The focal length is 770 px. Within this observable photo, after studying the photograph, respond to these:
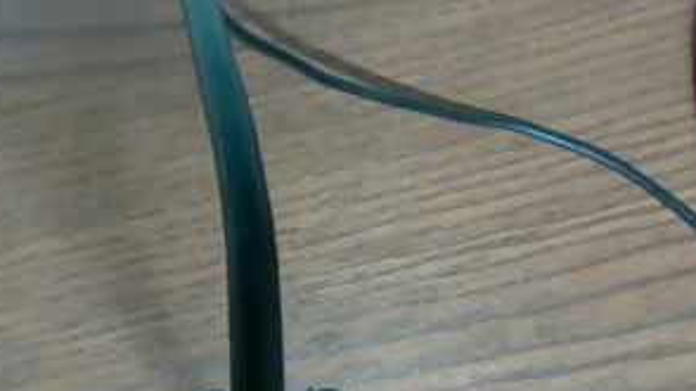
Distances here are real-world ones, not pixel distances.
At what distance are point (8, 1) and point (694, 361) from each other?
29.4 cm

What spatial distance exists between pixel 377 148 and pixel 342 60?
0.04m

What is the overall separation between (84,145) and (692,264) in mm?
236

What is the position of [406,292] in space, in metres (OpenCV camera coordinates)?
(0.020, 0.035, 0.289)

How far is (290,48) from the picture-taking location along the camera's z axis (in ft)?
0.98

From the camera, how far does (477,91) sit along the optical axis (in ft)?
1.01

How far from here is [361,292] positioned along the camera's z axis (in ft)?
0.94

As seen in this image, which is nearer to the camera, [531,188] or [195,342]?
[195,342]

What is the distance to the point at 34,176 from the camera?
0.27 meters

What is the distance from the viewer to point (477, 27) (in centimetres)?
31.2

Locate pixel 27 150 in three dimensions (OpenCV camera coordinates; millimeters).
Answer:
(-119, -17, 274)

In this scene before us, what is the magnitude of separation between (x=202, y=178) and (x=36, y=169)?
61mm

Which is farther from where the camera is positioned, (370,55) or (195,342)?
(370,55)

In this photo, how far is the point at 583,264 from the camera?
0.991ft

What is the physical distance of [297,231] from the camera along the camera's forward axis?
0.29m

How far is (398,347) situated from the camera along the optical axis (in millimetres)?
285

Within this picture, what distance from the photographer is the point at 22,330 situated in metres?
0.26

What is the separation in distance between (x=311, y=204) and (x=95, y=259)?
0.266 feet

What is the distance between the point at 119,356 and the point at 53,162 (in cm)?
7.5

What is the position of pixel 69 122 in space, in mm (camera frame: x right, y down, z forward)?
(-104, -27, 278)
